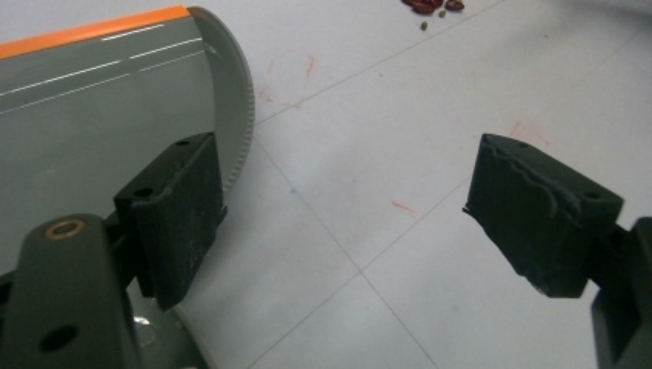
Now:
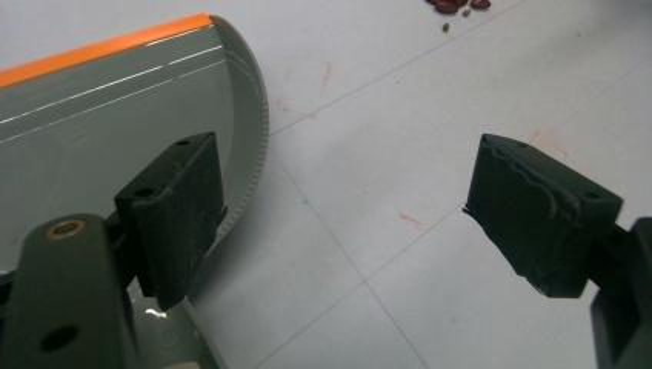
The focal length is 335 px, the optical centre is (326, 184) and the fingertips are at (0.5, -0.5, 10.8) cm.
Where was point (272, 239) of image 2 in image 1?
[259, 230]
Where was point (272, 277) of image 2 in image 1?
[261, 270]
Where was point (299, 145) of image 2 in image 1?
[284, 134]
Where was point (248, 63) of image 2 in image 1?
[230, 55]
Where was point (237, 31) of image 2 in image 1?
[222, 22]
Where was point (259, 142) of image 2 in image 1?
[243, 133]
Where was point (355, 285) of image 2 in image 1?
[351, 276]
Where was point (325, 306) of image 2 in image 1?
[319, 299]
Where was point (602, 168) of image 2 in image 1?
[581, 155]
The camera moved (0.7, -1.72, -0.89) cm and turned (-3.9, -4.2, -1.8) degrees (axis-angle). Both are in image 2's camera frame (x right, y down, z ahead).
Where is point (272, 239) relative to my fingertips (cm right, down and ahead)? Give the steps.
In image 1: (259, 230)
Lens distortion: small
Without the rotation = (259, 230) rotated by (3.9, 4.2, 1.8) degrees = (284, 205)
Disparity in y = 205 − 239 = -34 px
Pixels from centre = 205 − 184 = 21 px
Depth = (focal length × move down − pixels from centre × move ahead) ÷ disparity = (335 × (-1.72) − 21 × (-0.89)) ÷ (-34) = (-576.2 − (-18.69)) ÷ (-34) = -557.51 ÷ (-34) = 16.4 cm
Right of the camera = (x − centre x) × depth ÷ focal length = (272 − 326) × 16.4 ÷ 335 = -2.6 cm
Down from the camera = (y − centre y) × depth ÷ focal length = (239 − 184) × 16.4 ÷ 335 = 2.7 cm
Offset = (right, down, depth) − fingertips = (-2.6, 2.7, 16.4) − (0.5, -0.5, 10.8) = (-3.1, 3.2, 5.6) cm
If I closed now, would that point be between the fingertips? no
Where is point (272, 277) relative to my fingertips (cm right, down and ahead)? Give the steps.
In image 1: (261, 270)
Lens distortion: small
Without the rotation = (261, 270) rotated by (3.9, 4.2, 1.8) degrees = (285, 244)
Disparity in y = 244 − 277 = -33 px
Pixels from centre = 244 − 184 = 60 px
Depth = (focal length × move down − pixels from centre × move ahead) ÷ disparity = (335 × (-1.72) − 60 × (-0.89)) ÷ (-33) = (-576.2 − (-53.4)) ÷ (-33) = -522.8 ÷ (-33) = 15.8 cm
Right of the camera = (x − centre x) × depth ÷ focal length = (272 − 326) × 15.8 ÷ 335 = -2.5 cm
Down from the camera = (y − centre y) × depth ÷ focal length = (277 − 184) × 15.8 ÷ 335 = 4.4 cm
Offset = (right, down, depth) − fingertips = (-2.5, 4.4, 15.8) − (0.5, -0.5, 10.8) = (-3.0, 4.9, 5.0) cm
If I closed now, would that point be between the fingertips? no
